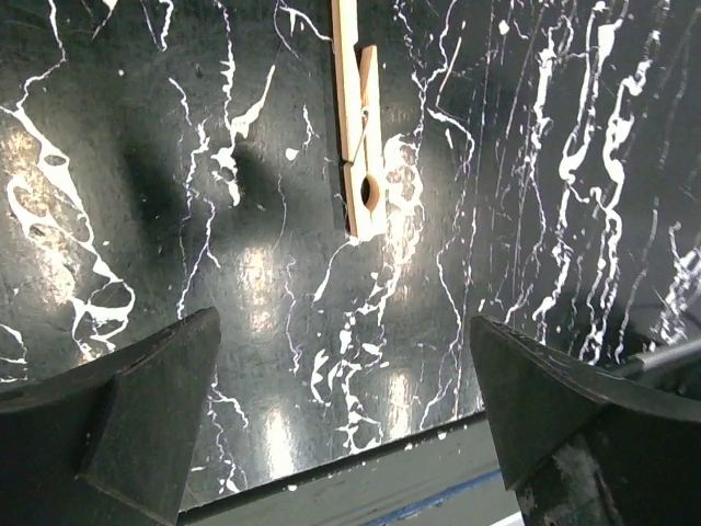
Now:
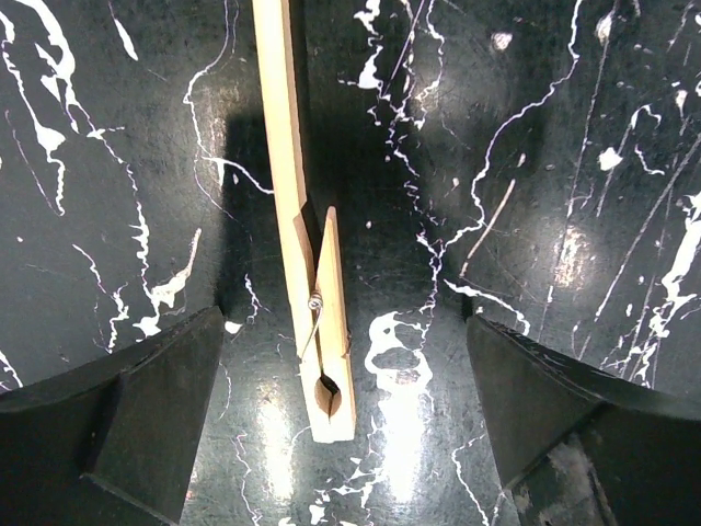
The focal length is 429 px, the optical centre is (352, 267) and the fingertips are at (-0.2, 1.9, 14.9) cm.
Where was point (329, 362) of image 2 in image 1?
[372, 162]
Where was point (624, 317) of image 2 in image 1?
[519, 134]
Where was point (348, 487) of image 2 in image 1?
[369, 304]
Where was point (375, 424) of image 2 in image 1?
[387, 237]
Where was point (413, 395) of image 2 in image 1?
[411, 206]
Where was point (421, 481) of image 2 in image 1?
[418, 288]
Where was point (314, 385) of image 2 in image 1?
[361, 184]
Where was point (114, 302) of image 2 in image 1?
[197, 135]
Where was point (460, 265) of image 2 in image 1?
[436, 97]
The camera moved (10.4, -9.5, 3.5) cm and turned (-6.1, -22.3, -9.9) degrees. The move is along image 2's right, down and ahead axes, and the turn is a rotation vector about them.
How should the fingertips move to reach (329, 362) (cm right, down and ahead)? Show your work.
Same point in image 1: (372, 162)
Lens distortion: small
Corrected for the turn = (372, 162) rotated by (6.1, 22.3, 9.9) degrees = (581, 118)
Parallax in x = 581 − 329 = 252 px
Pixels from centre = 581 − 352 = 229 px
Depth = (focal length × move right − pixels from centre × move ahead) / parallax = (429 × 10.4 − 229 × 3.5) / 252 = (4461.6 − 801.5) / 252 = 3660.1 / 252 = 14.5 cm
Right of the camera = (x − centre x) × depth / focal length = (329 − 352) × 14.5 / 429 = -0.8 cm
Down from the camera = (y − centre y) × depth / focal length = (362 − 267) × 14.5 / 429 = 3.2 cm
From the fingertips = (right, down, depth) − fingertips = (-0.8, 3.2, 14.5) − (-0.2, 1.9, 14.9) = (-0.6, 1.3, -0.4) cm
If I closed now, would that point be between the fingertips? yes
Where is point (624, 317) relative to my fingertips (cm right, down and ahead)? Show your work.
Same point in image 1: (519, 134)
Lens distortion: small
Corrected for the turn = (519, 134) rotated by (6.1, 22.3, 9.9) degrees = (811, 91)
Parallax in y = 91 − 317 = -226 px
Pixels from centre = 91 − 267 = -176 px
Depth = (focal length × move down − pixels from centre × move ahead) / parallax = (429 × (-9.5) − (-176) × 3.5) / (-226) = (-4075.5 − (-616)) / (-226) = -3459.5 / (-226) = 15.3 cm
Right of the camera ≈ 9.9 cm
Down from the camera ≈ 1.8 cm
From the fingertips = (right, down, depth) − fingertips = (9.9, 1.8, 15.3) − (-0.2, 1.9, 14.9) = (10.1, -0.1, 0.4) cm
If I closed now, would that point be between the fingertips? no
